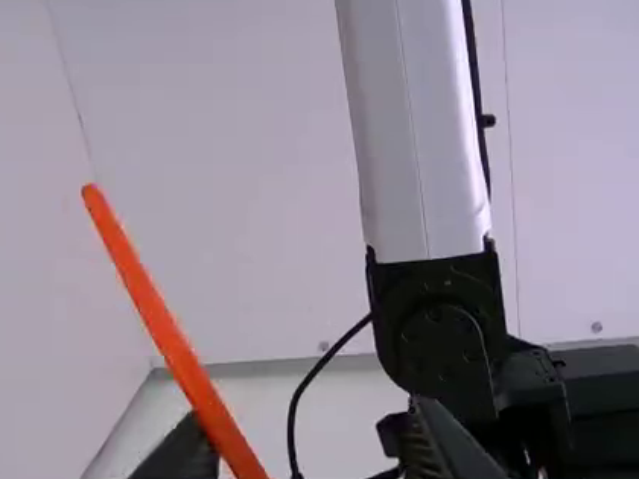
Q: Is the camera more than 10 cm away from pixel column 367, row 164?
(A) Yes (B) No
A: (A)
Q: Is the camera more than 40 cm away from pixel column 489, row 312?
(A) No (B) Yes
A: (A)
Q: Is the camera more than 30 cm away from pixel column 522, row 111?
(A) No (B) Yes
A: (B)
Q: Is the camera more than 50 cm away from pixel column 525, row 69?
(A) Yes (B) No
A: (A)
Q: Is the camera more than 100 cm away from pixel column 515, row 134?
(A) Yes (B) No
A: (B)
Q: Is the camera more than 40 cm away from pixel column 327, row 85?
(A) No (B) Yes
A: (B)
